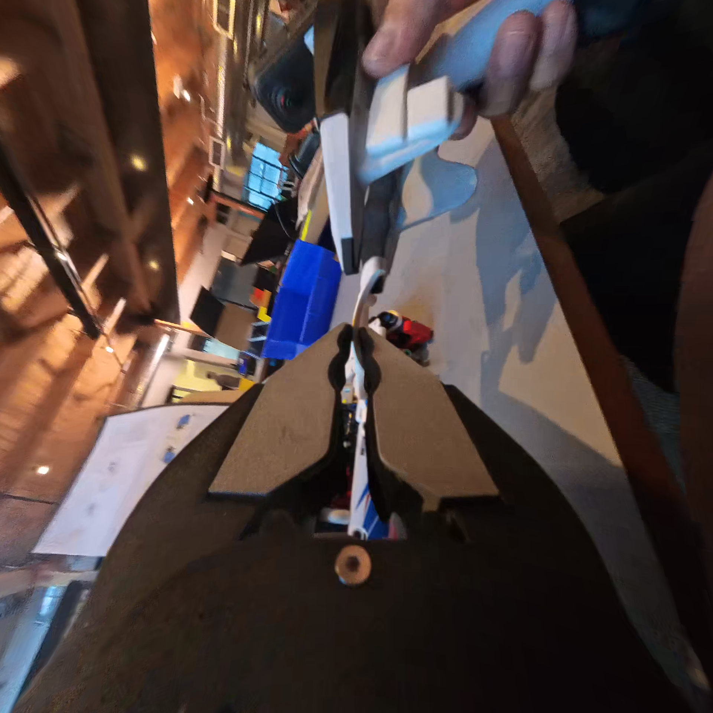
What depth would a depth sensor at the camera report for the spot at (566, 59)? Give it in centimeters. Format: JSON
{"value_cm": 13.3}
If you stretched a string from the spot at (81, 77) straight to the spot at (566, 59), how long would it be? Give it in centimeters. Format: JSON
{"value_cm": 504.4}
Which one is less deep in the scene, the spot at (107, 543) or the spot at (515, 358)? Format: JSON
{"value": "spot at (515, 358)"}
At what distance from the camera does the spot at (585, 400) appear? Give it in centimeters. Format: JSON
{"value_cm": 12.3}
